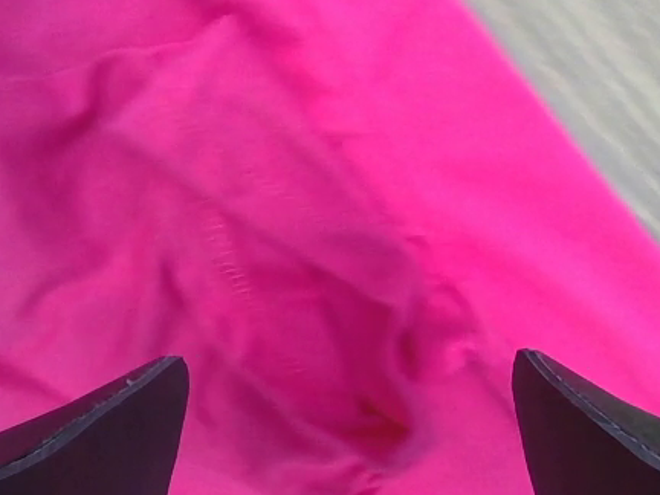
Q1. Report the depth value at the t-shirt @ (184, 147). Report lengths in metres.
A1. 0.191 m

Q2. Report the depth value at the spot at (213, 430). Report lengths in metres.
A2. 0.202 m

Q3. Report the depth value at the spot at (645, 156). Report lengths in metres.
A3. 0.218 m

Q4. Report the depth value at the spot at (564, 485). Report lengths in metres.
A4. 0.107 m

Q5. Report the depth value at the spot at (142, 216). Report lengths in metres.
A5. 0.192 m

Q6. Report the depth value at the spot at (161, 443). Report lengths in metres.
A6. 0.131 m

